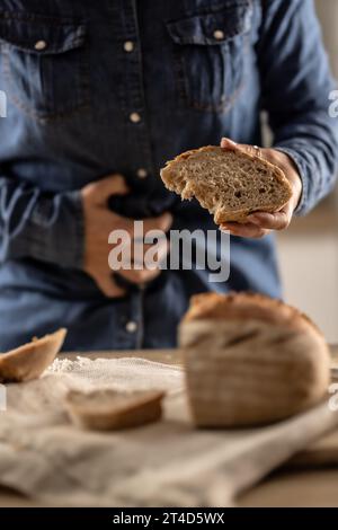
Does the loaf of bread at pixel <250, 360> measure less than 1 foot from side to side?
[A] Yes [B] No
[A]
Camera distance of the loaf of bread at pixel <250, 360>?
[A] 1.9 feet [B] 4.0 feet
[B]
